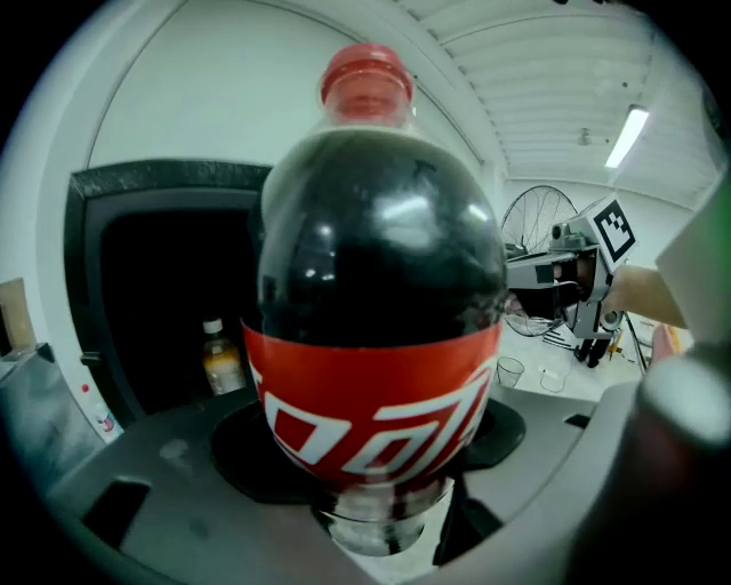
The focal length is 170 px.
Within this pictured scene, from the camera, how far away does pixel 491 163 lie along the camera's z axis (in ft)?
5.975

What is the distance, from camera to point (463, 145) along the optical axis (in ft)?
4.866

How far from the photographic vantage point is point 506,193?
7.823 feet

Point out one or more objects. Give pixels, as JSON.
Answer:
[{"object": "cola bottle", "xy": [377, 321]}]

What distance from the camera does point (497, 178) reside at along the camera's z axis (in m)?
1.966
